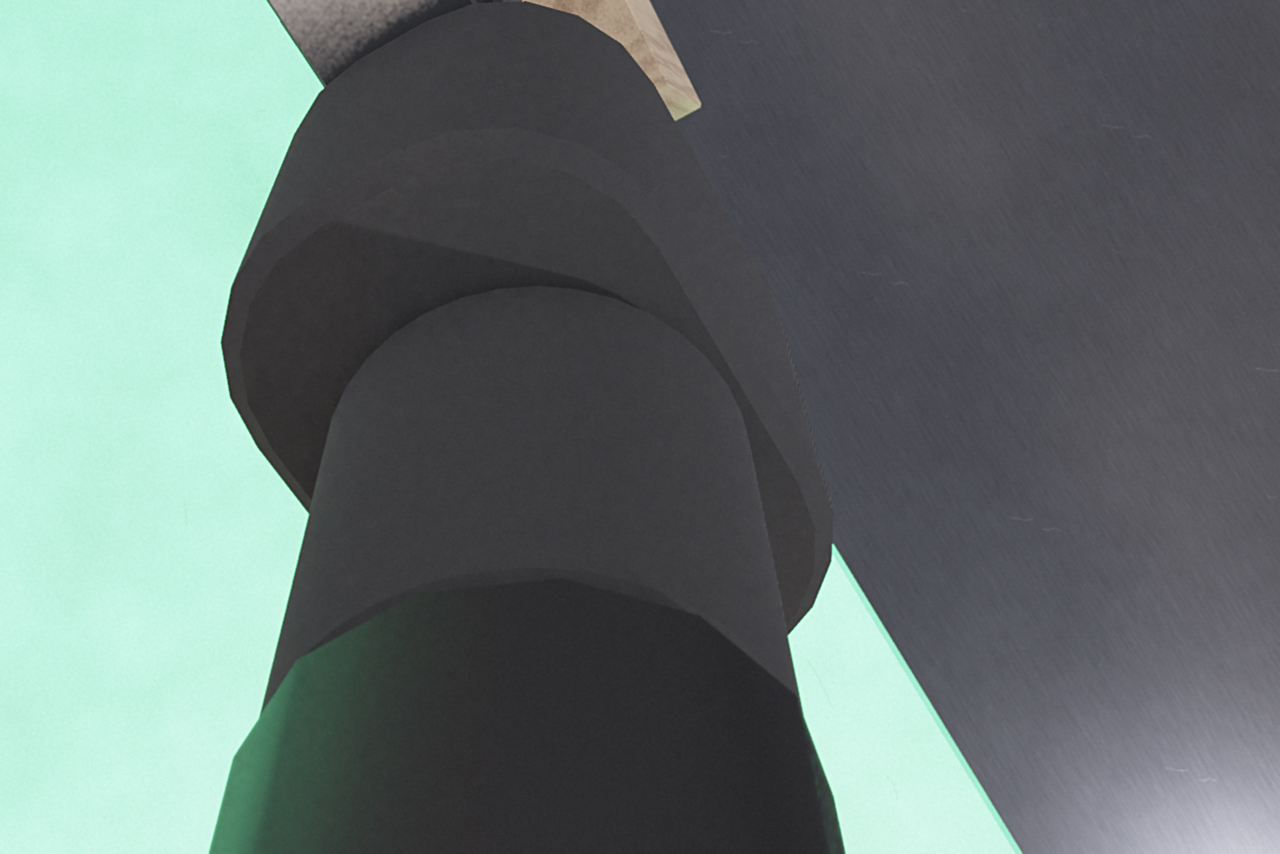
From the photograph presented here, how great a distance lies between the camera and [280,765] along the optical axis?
116 millimetres

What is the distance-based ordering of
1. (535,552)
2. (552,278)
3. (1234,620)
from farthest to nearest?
(1234,620) > (552,278) > (535,552)

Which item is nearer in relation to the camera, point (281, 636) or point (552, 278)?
point (281, 636)

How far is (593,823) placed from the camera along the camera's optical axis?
102mm

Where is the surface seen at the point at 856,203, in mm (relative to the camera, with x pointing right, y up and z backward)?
(179, 185, -1400)

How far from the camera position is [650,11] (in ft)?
1.084

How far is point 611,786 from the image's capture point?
0.106 meters

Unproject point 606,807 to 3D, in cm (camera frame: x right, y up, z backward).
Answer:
(-0.2, -2.3, -10.4)

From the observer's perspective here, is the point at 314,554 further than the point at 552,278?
No

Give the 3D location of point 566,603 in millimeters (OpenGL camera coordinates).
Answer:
(-5, -13, -121)

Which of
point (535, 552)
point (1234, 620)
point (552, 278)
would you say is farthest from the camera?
point (1234, 620)

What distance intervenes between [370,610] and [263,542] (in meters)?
0.438

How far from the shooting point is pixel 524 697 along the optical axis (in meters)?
0.112

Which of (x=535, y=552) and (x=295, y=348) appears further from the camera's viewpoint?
(x=295, y=348)

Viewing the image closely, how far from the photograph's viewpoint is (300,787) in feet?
0.367

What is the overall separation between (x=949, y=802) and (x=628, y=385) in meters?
0.421

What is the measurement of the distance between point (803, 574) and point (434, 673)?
8.5 cm

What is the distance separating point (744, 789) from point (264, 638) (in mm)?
460

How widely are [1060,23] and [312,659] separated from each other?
1383mm

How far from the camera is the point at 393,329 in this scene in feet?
0.581

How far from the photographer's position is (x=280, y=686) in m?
0.127

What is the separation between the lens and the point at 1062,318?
1394mm

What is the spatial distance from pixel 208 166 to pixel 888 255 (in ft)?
2.980
